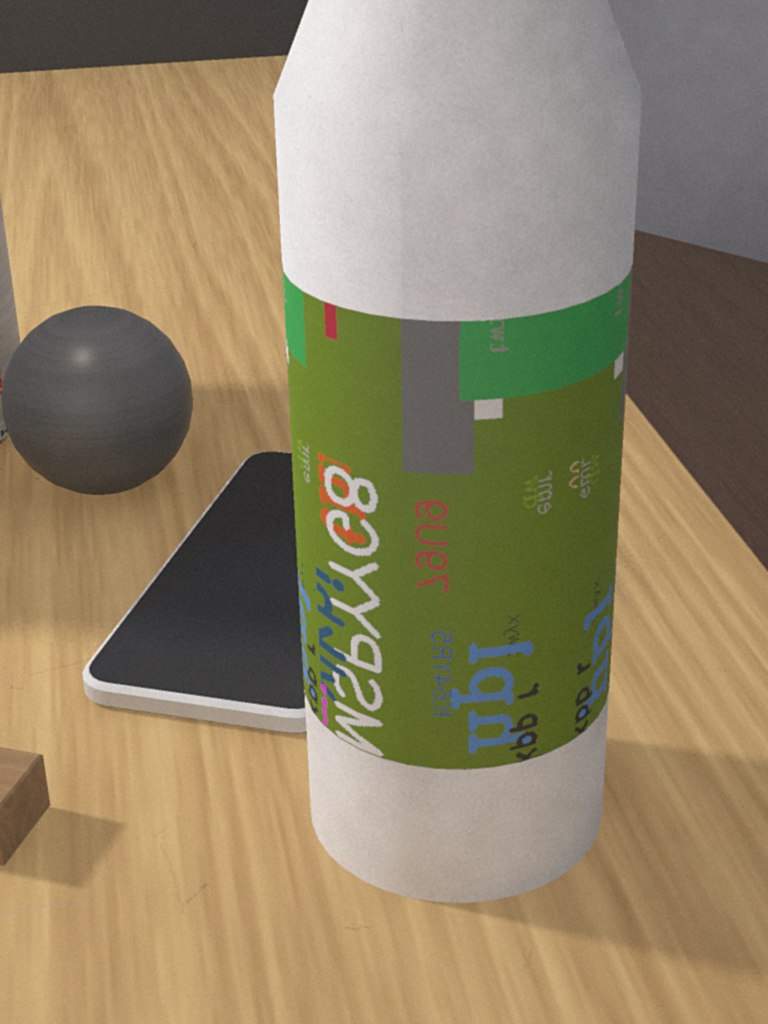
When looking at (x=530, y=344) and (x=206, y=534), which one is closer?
(x=530, y=344)

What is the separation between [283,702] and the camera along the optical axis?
452mm

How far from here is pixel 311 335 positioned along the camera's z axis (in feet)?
1.11

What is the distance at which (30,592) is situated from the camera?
523mm

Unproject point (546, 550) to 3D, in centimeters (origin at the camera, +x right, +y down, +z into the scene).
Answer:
(3.5, 0.8, 35.0)

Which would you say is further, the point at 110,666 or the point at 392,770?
the point at 110,666

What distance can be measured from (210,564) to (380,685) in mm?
165

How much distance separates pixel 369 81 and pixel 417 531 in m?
0.09

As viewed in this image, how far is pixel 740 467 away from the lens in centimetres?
212.9

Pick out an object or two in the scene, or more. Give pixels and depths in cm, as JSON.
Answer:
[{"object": "ball", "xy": [97, 400], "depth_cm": 54.1}]

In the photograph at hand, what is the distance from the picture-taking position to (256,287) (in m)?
0.77

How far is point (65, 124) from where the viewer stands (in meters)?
1.03

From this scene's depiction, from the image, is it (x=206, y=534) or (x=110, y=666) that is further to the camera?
(x=206, y=534)

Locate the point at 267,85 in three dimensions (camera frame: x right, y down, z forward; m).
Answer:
(-0.080, -0.293, 1.112)

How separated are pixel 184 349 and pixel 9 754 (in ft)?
1.02

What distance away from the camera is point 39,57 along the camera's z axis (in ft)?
3.80

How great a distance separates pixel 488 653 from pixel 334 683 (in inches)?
1.60

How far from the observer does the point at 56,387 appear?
1.776 feet
